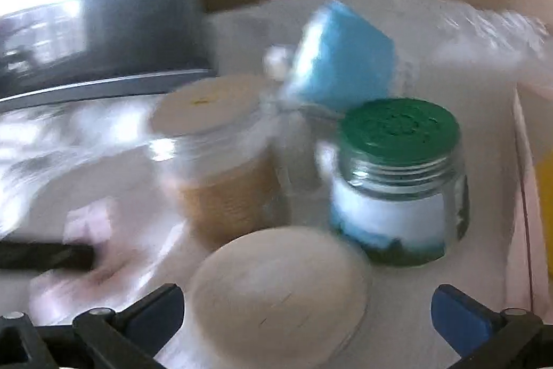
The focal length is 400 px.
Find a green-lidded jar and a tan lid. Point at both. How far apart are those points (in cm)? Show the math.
Green-lidded jar: pixel (400, 198), depth ≈ 18.9 cm
Tan lid: pixel (208, 104), depth ≈ 21.7 cm
Difference in the image plane ≈ 11.4 cm
Depth difference = 21.7 - 18.9 = 2.8 cm
Total distance = sqrt(difference in the image plane^2 + depth difference^2) = sqrt(11.4^2 + 2.8^2) = 11.7 cm
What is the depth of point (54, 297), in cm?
23.6
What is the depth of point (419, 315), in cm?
20.4
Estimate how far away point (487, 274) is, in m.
0.21
